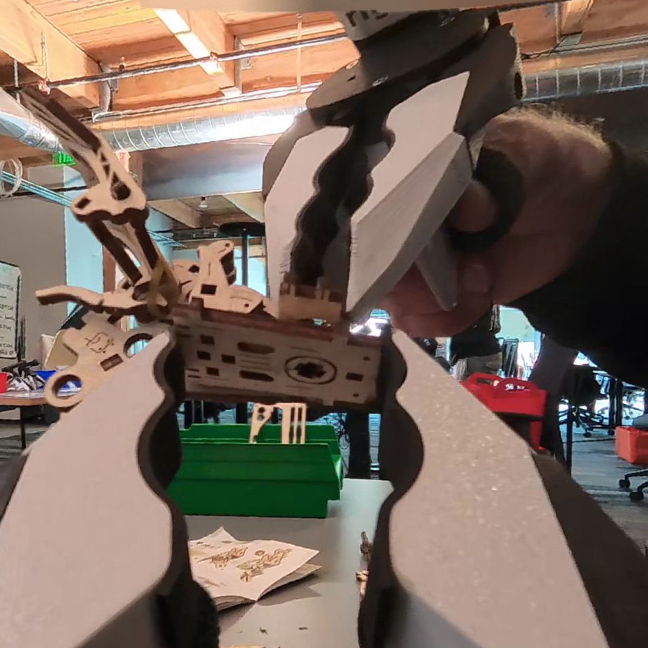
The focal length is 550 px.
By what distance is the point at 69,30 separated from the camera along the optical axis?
4461 mm

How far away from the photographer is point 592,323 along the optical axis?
0.311 m

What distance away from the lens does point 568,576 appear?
70mm

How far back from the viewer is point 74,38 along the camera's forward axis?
4.554 meters

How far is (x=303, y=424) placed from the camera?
896mm

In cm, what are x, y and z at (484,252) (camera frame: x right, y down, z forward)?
(6.9, -2.9, 25.6)

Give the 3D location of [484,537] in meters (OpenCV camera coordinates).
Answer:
(0.022, 0.030, 0.075)

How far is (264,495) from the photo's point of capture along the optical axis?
71.2 centimetres

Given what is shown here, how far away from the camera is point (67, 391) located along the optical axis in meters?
0.156

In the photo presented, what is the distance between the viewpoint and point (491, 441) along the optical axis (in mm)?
95

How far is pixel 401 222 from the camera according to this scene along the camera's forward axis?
0.497 feet

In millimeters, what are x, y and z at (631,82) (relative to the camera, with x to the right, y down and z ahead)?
(1925, -1494, 3911)
